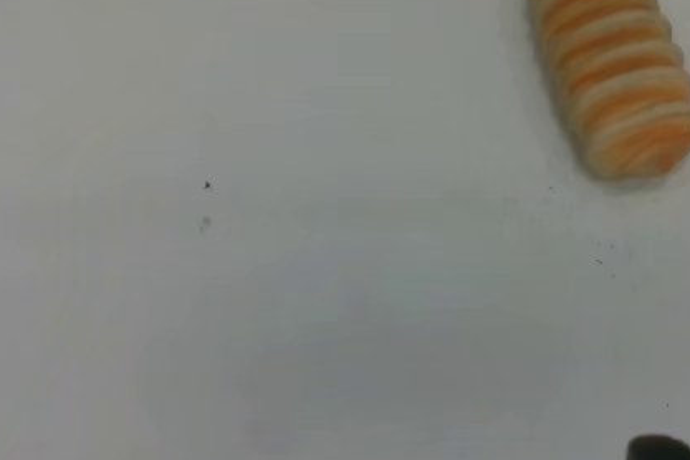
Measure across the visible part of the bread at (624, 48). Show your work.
True span ~ 6.2 cm
Endpoints: (551, 76), (670, 31)
Span in the image = sqrt((670 - 551)**2 + (76 - 31)**2) = 127 px
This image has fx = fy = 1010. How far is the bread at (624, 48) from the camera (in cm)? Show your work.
Distance = focal length * true span / span in the image = 1010 * 6.2 / 127 = 49.3 cm
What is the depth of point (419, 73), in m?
0.53
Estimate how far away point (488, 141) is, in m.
0.52
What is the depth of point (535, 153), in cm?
51.3
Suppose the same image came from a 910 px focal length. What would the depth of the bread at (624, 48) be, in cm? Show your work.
Distance = focal length * true span / span in the image = 910 * 6.2 / 127 = 44.4 cm
